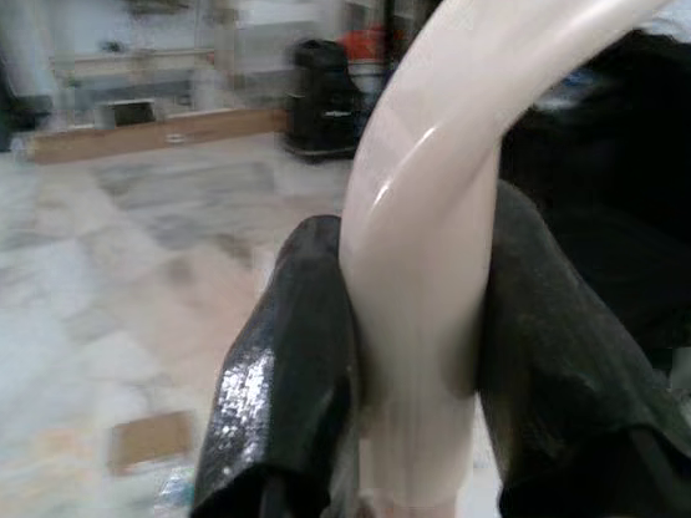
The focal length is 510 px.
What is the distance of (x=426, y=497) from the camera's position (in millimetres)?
98

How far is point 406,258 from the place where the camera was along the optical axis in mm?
61

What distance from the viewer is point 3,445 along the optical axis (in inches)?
36.27

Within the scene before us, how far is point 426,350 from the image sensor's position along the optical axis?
0.230 ft

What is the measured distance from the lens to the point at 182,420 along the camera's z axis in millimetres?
933

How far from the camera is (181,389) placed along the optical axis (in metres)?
1.02

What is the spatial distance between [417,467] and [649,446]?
0.04 meters

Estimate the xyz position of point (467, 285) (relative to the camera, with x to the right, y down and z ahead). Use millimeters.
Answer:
(16, 3, 65)

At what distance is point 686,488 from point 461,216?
0.173 ft

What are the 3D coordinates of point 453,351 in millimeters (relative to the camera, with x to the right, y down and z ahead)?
(15, 13, 72)

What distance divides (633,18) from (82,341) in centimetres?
123.3

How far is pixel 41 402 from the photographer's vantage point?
38.91 inches

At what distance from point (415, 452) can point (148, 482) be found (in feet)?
3.04

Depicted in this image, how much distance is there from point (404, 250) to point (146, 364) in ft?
3.65

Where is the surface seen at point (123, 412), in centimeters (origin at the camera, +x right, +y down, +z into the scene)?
(-42.0, 29.0, 97.3)

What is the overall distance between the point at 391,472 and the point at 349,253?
46 mm

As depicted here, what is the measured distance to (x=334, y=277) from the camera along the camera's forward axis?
0.221 ft

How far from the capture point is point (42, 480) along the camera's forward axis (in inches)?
34.46
